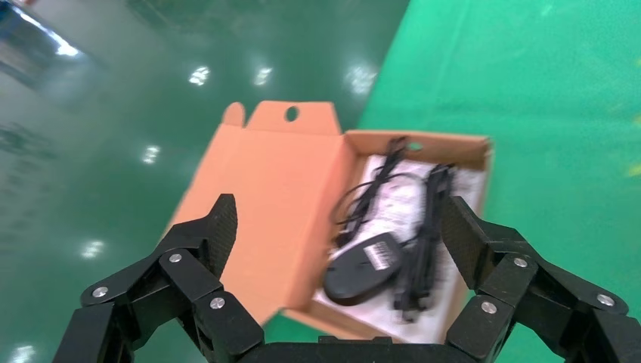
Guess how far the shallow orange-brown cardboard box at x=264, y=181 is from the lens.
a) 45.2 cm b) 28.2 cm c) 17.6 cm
a
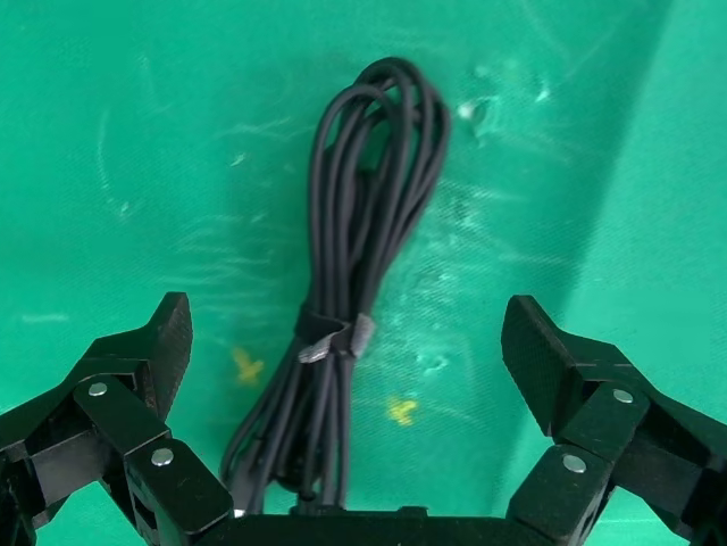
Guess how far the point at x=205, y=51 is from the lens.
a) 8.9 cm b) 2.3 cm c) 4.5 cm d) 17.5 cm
d
